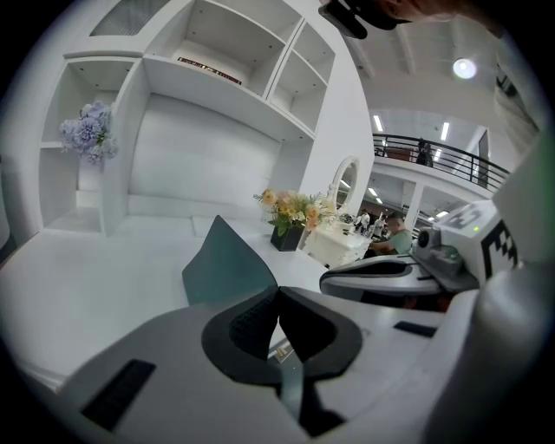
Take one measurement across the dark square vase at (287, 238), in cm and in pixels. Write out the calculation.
Actual span ≈ 12.1 cm
Edges: (271, 238), (300, 238)
Apparent span = 300 - 271 = 29 px
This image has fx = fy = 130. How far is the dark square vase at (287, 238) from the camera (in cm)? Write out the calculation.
Depth = focal length * actual span / apparent span = 130 * 12.1 / 29 = 54.2 cm
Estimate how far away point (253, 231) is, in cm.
63.2
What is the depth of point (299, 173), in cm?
60.6
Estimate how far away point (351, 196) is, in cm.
153.0
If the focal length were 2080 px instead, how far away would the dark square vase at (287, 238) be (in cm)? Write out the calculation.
Depth = focal length * actual span / apparent span = 2080 * 12.1 / 29 = 867.9 cm
